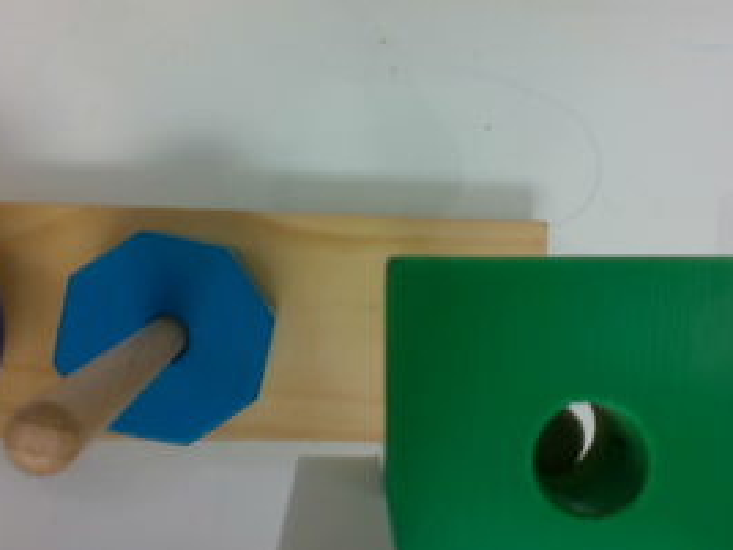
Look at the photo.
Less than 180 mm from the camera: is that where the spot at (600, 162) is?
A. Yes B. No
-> B.
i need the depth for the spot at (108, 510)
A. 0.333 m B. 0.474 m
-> A.
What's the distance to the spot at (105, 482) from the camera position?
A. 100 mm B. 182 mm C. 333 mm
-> C.
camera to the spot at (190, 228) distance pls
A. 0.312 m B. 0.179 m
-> A.
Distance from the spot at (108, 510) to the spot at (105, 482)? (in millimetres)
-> 11 mm
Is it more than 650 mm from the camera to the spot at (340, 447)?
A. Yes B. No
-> B.
